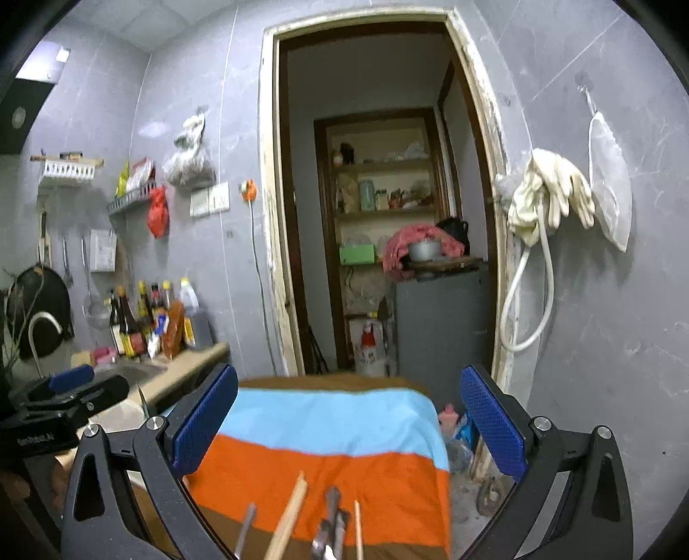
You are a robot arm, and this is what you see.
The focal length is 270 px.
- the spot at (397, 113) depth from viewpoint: 1712 millimeters
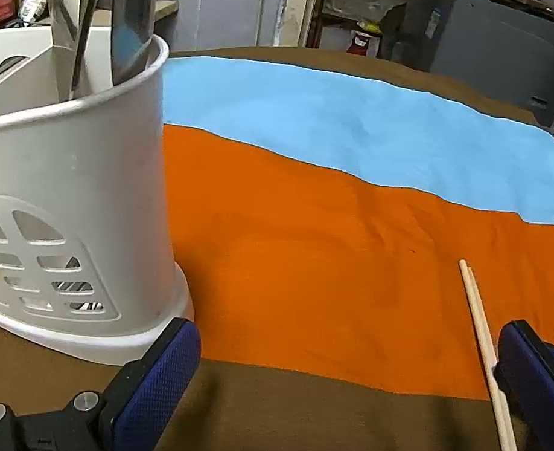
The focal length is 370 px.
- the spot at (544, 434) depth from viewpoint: 63 millimeters
